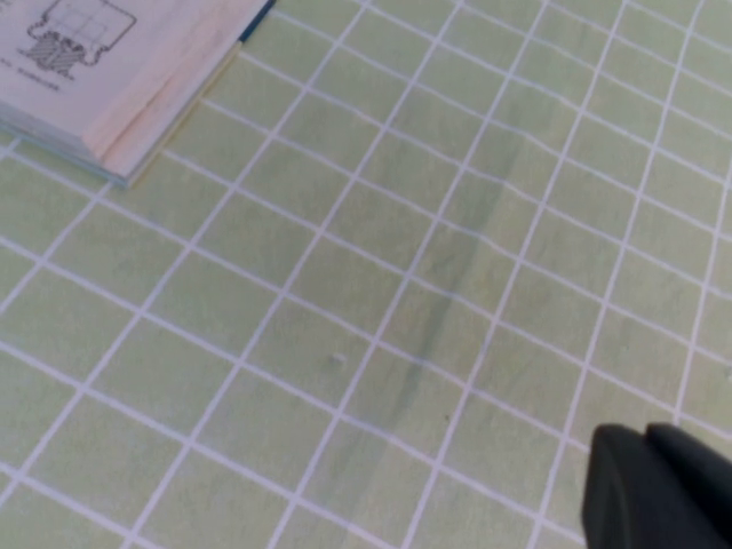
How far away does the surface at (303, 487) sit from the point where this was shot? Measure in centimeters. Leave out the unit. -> 28.1
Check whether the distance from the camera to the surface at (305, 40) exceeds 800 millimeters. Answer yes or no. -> No
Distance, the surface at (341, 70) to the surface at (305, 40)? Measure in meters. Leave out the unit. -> 0.027
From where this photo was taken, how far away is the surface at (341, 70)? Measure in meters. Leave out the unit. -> 0.390
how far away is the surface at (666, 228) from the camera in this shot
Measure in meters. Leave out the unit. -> 0.387
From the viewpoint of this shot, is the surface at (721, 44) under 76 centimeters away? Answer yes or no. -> Yes
